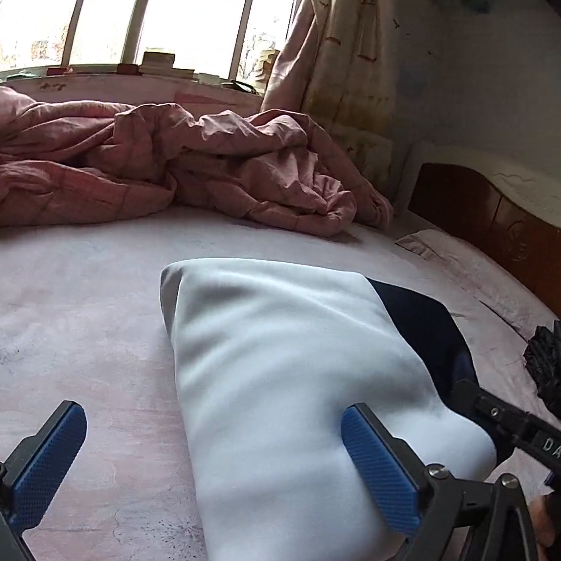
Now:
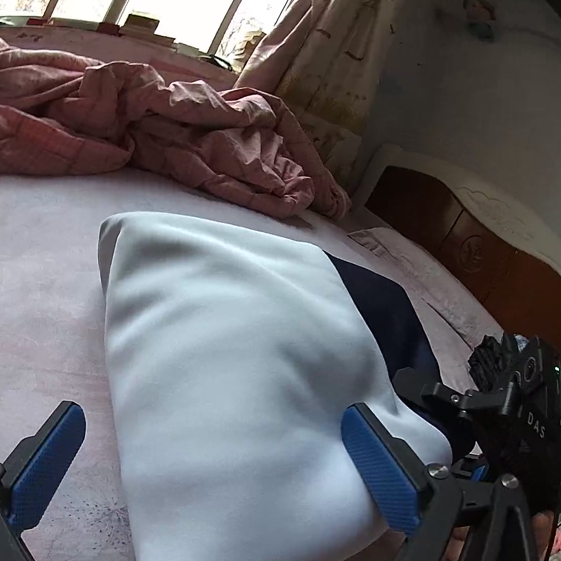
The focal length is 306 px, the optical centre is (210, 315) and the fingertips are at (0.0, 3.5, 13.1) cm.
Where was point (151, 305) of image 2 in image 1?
[217, 344]
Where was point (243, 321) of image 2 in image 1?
[300, 352]
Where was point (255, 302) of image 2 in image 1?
[309, 333]
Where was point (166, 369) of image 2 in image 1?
[234, 400]
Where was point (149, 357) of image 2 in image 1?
[218, 390]
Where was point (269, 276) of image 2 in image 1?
[319, 309]
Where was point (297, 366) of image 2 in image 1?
[349, 386]
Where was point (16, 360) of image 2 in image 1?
[91, 402]
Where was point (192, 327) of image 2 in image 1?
[255, 361]
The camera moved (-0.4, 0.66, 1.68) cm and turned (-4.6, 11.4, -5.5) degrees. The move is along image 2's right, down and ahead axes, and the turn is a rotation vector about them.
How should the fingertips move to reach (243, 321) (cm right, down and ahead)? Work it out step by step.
Match in image 1: (300, 352)
Lens distortion: too large to triangulate
Depth by eye ~ 12.4 cm
Right of the camera = (x - centre x) * depth / focal length = (243 - 210) * 12.4 / 306 = 1.3 cm
Down from the camera = (y - centre y) * depth / focal length = (321 - 315) * 12.4 / 306 = 0.2 cm
From the fingertips = (right, down, depth) - fingertips = (1.3, 0.2, 12.4) - (0.0, 3.5, 13.1) = (1.3, -3.3, -0.7) cm
Is that point where the fingertips would close? no
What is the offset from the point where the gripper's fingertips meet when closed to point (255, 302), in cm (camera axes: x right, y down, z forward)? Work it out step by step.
Match in image 1: (309, 333)
Lens distortion: too large to triangulate
Depth by eye ~ 13.2 cm
Right of the camera = (x - centre x) * depth / focal length = (255 - 210) * 13.2 / 306 = 1.9 cm
Down from the camera = (y - centre y) * depth / focal length = (302 - 315) * 13.2 / 306 = -0.6 cm
From the fingertips = (right, down, depth) - fingertips = (1.9, -0.6, 13.2) - (0.0, 3.5, 13.1) = (1.9, -4.1, 0.1) cm
Is that point where the fingertips would close? no
